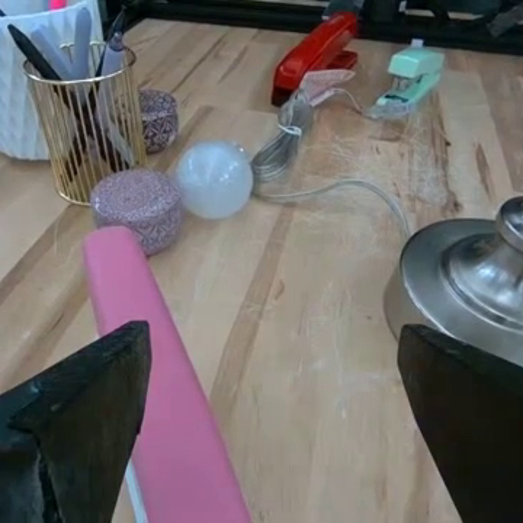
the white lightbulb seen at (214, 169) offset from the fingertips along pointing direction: 25cm
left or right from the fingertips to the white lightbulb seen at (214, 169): left
